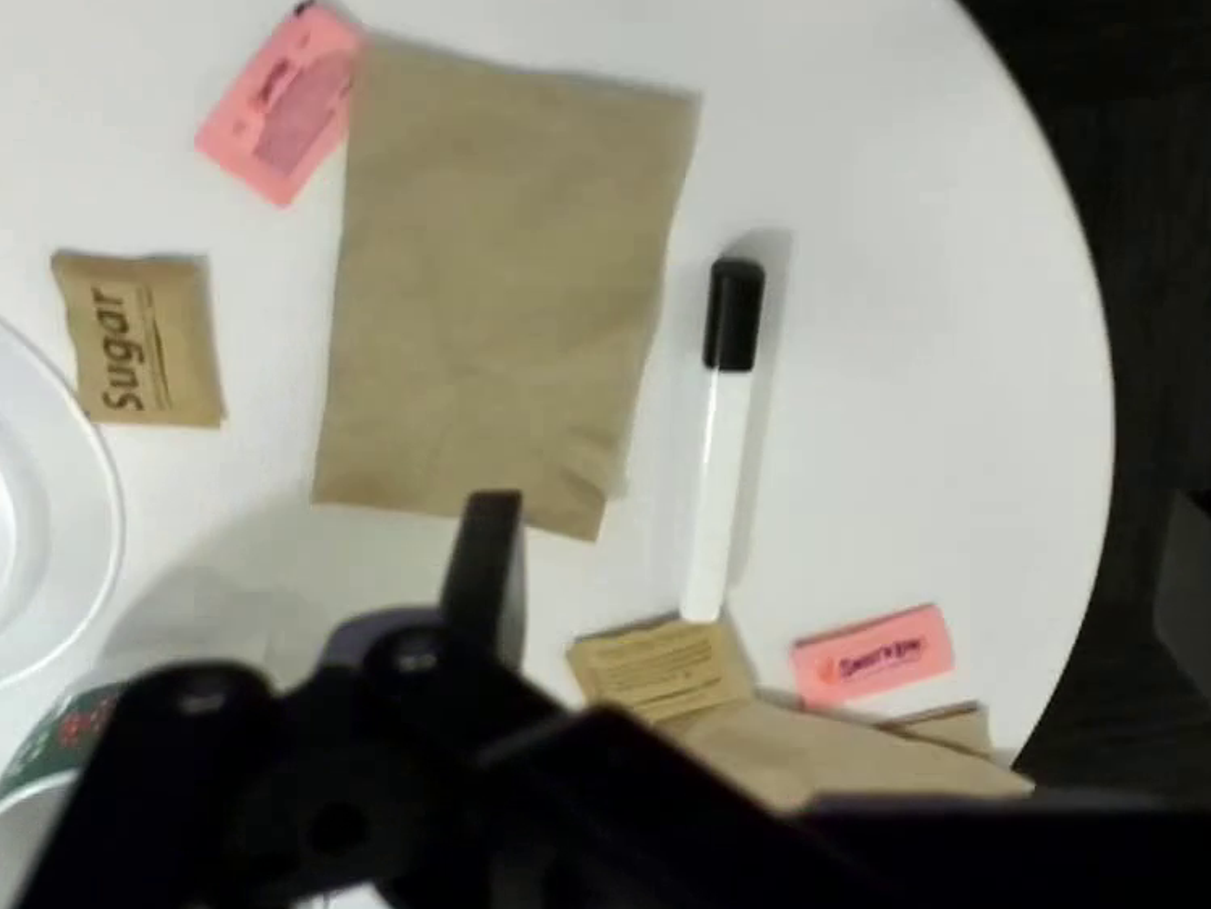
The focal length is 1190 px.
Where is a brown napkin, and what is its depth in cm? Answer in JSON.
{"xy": [518, 165], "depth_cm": 37.6}
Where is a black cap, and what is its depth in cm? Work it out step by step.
Location: (733, 274)
Edges: (727, 371), (739, 257)
Size in the image = √((739 − 727)² + (371 − 257)²) = 115 px
Physical size ≈ 3.8 cm
Distance = focal length × physical size ÷ size in the image = 1190 × 3.8 ÷ 115 = 39.3 cm
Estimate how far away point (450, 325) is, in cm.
39.7
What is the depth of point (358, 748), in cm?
11.1
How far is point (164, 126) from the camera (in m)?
0.364
